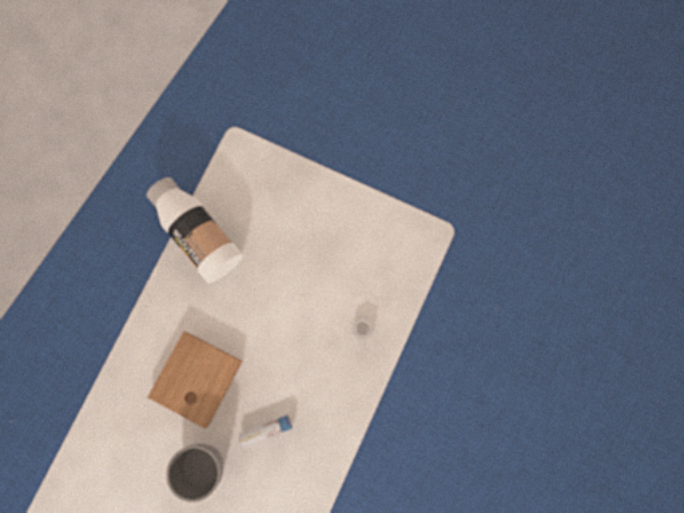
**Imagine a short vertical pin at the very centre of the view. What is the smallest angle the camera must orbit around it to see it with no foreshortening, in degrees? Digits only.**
81

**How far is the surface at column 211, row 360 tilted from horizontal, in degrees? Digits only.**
0

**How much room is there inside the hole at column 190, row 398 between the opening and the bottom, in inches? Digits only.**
0.2

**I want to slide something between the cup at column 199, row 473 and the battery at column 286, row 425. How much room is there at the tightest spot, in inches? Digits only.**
0.8

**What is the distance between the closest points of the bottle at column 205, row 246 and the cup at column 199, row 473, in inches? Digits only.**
5.9

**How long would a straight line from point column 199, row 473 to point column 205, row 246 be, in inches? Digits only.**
8.5

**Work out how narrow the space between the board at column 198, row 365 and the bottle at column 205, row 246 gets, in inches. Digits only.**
2.1

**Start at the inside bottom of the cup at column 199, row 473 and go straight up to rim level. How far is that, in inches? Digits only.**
1.5

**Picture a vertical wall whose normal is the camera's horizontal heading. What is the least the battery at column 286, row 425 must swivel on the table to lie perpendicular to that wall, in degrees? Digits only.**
69

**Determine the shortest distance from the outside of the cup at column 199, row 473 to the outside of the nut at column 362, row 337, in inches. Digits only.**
6.6

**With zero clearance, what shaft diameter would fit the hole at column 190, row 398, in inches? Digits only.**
0.5

